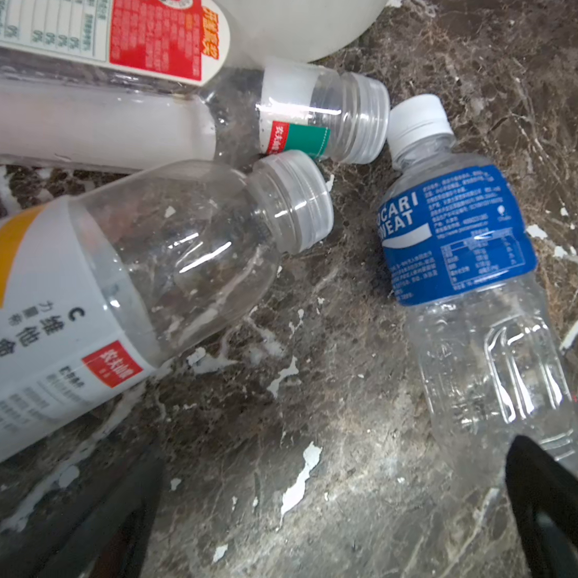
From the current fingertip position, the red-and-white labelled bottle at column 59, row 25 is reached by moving 8.5 centimeters to the left, 9.9 centimeters up and 6.9 centimeters forward.
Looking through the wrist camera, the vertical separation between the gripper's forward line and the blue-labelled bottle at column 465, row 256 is 2.5 centimeters up.
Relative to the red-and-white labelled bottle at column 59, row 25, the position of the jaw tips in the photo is lower.
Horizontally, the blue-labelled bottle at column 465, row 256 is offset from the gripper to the right.
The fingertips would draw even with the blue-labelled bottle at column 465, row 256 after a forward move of 6.2 centimeters.
